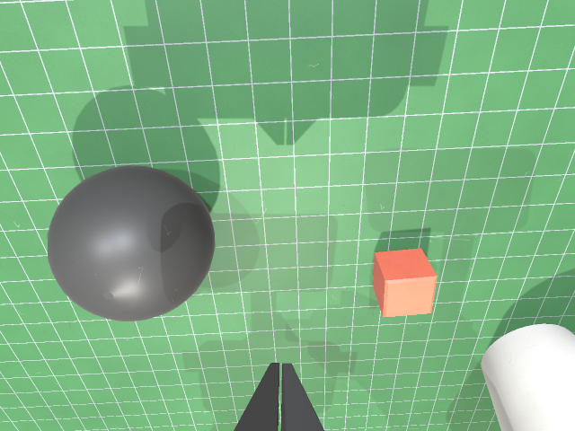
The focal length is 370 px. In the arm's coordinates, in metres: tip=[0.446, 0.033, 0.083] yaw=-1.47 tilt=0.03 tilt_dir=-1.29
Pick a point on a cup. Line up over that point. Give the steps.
Cup: pixel (533, 378)
Going straight down, the gripper lands at: (278, 226)
Offset right in the picture ≈ 0.150 m
Offset up in the picture ≈ -0.080 m
Picture right, in the arm's axes = (cos(yaw), sin(yaw)) = (cos(-1.47), sin(-1.47)) = (0.101, -0.995)
Picture up, in the arm's axes = (-sin(yaw), cos(yaw)) = (0.995, 0.101)
Move = offset right · picture right + offset up · picture up = 0.150 · (0.101, -0.995) + (-0.080) · (0.995, 0.101) = (-0.064, -0.157) m
Goal = tip + move = (0.446, 0.033) + (-0.064, -0.157) = (0.382, -0.124) m
Length of the move = √((-0.064)² + (-0.157)²) = 0.170 m
Lined up before moving (within 0.02 m)? 0.170 ≥ 0.02, so no
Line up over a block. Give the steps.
Block: pixel (403, 282)
Going straight down, the gripper lands at: (278, 226)
Offset right in the picture ≈ 0.064 m
Offset up in the picture ≈ -0.015 m
Picture right, in the arm's axes = (cos(yaw), sin(yaw)) = (cos(-1.47), sin(-1.47)) = (0.101, -0.995)
Picture up, in the arm's axes = (-sin(yaw), cos(yaw)) = (0.995, 0.101)
Move = offset right · picture right + offset up · picture up = 0.064 · (0.101, -0.995) + (-0.015) · (0.995, 0.101) = (-0.008, -0.065) m
Goal = tip + move = (0.446, 0.033) + (-0.008, -0.065) = (0.438, -0.032) m
Length of the move = √((-0.008)² + (-0.065)²) = 0.065 m
Lined up before moving (within 0.02 m)? 0.065 ≥ 0.02, so no
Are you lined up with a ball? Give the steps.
Ball: pixel (130, 243)
Going straight down, the gripper lands at: (278, 226)
Offset right in the picture ≈ -0.053 m
Offset up in the picture ≈ 0.032 m (as if seen from straight overhead; perspective puts the point's pixel below the landing spot)
Picture right, in the arm's axes = (cos(yaw), sin(yaw)) = (cos(-1.47), sin(-1.47)) = (0.101, -0.995)
Picture up, in the arm's axes = (-sin(yaw), cos(yaw)) = (0.995, 0.101)
Move = offset right · picture right + offset up · picture up = -0.053 · (0.101, -0.995) + 0.032 · (0.995, 0.101) = (0.026, 0.056) m
Goal = tip + move = (0.446, 0.033) + (0.026, 0.056) = (0.472, 0.089) m
Length of the move = √(0.026² + 0.056²) = 0.062 m
Lined up (within 0.02 m)? 0.062 ≥ 0.02, so no
